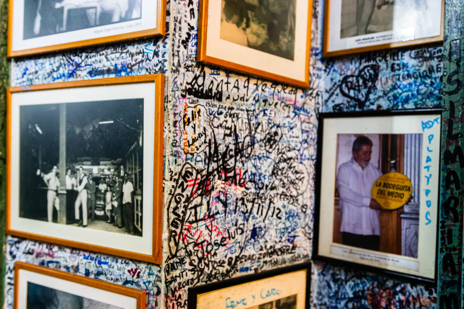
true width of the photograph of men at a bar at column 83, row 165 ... 255mm
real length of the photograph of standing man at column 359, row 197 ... 213mm
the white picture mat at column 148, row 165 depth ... 793mm
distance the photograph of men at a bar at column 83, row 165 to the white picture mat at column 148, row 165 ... 136mm
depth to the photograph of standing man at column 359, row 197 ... 958mm
